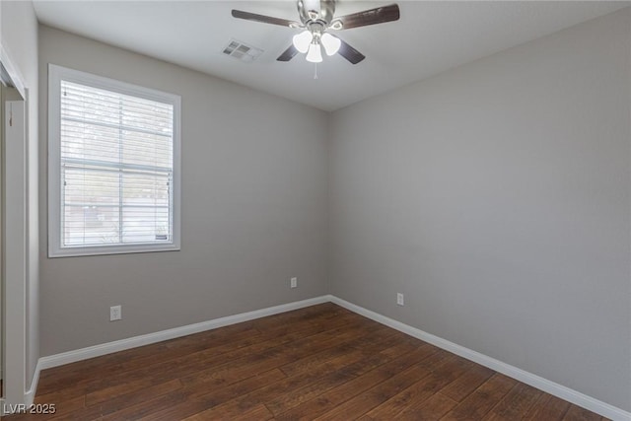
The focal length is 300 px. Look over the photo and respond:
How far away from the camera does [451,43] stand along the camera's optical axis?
242 centimetres

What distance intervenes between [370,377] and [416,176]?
6.42 ft

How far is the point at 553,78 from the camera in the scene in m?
2.20

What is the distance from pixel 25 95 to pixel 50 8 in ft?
2.61

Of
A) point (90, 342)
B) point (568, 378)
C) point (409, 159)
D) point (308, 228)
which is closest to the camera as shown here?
point (568, 378)

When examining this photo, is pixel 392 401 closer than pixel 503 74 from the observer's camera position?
Yes

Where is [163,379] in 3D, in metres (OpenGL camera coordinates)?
(-1.16, -1.29, -2.26)

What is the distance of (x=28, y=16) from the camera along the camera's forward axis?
6.29 feet

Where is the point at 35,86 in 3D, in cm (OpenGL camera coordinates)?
(-197, 87, -208)

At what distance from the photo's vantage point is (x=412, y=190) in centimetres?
317

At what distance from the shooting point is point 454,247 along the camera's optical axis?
2.81 meters

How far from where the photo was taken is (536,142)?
229 cm

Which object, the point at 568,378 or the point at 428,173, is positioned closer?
the point at 568,378

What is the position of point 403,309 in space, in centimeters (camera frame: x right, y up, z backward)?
(96, -108, -323)

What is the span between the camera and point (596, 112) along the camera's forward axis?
6.61 feet

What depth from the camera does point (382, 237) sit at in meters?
3.49

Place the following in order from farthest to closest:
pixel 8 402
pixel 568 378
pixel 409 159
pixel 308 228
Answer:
pixel 308 228 > pixel 409 159 > pixel 568 378 > pixel 8 402

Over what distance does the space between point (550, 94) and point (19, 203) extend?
3.67 meters

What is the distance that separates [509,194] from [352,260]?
1984mm

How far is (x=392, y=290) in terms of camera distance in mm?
3359

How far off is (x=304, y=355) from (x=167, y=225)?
1822 mm

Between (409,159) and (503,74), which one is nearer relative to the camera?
(503,74)

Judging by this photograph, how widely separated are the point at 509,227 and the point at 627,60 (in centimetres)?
129
